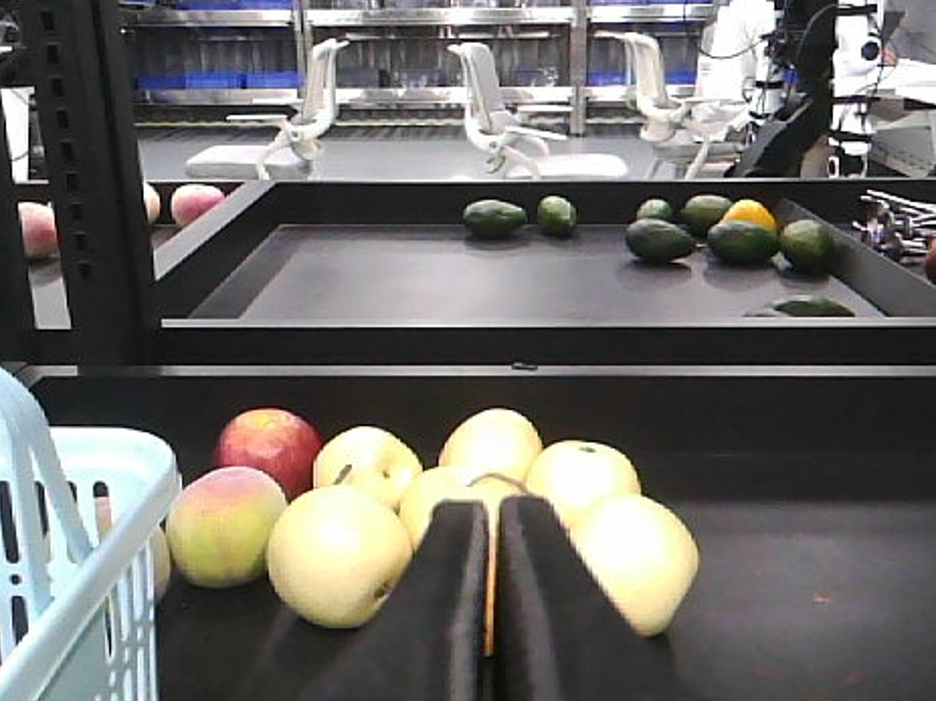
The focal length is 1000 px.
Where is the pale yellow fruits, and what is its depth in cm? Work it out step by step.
Pixel: (338, 556)
Edge pixels: (295, 611), (373, 498)
Size in the image = √((373 − 295)² + (611 − 498)²) = 137 px
Real size ≈ 7.8 cm
Distance from the camera = focal length × real size ÷ size in the image = 1000 × 7.8 ÷ 137 = 56.9 cm
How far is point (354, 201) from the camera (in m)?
1.614
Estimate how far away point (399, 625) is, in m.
0.087
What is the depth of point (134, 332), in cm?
87.5
